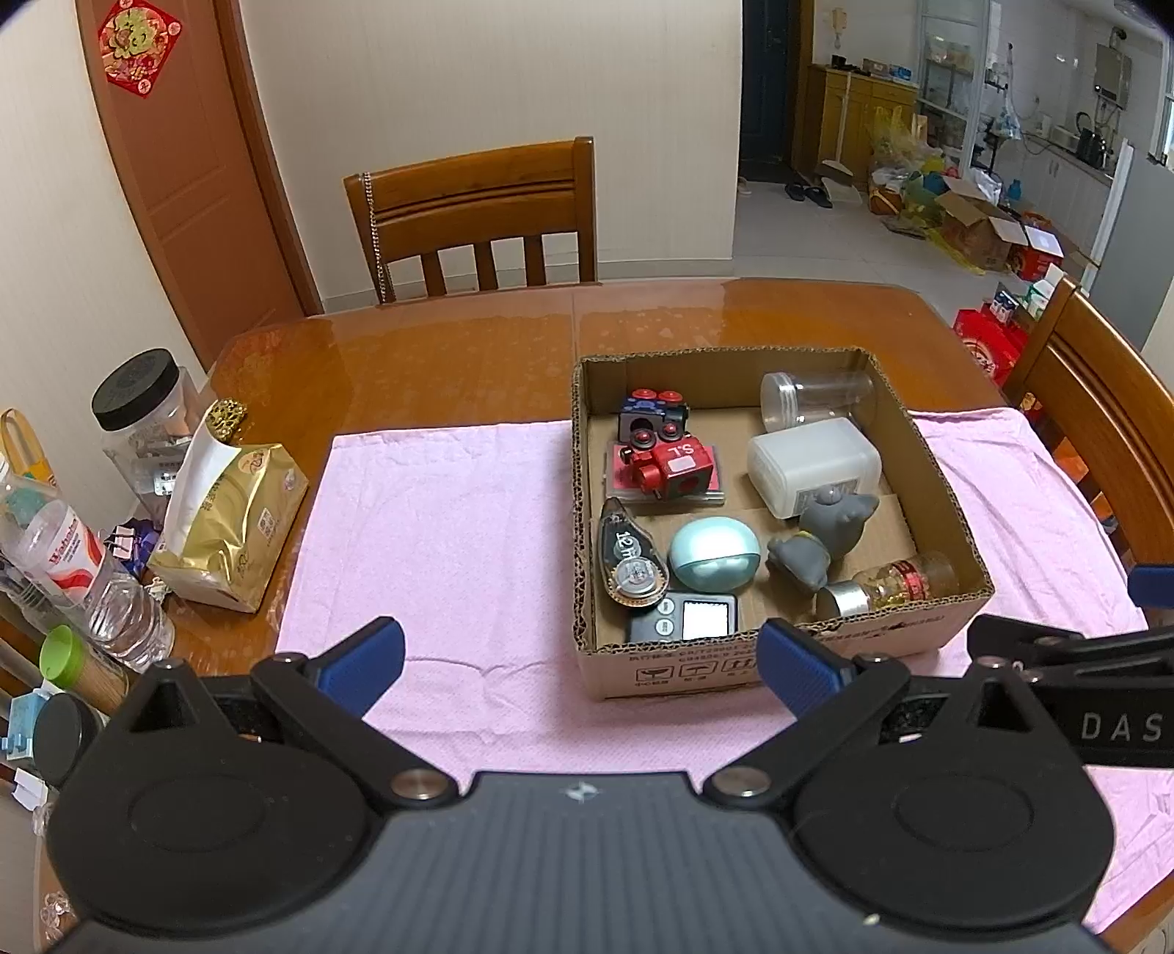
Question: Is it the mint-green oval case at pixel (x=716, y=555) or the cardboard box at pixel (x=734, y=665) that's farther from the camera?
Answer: The mint-green oval case.

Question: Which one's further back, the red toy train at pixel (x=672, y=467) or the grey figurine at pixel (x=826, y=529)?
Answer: The red toy train.

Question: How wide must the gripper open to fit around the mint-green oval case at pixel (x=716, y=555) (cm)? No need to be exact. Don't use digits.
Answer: Six centimetres.

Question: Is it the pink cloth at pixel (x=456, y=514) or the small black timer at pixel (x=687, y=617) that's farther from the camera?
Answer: The pink cloth.

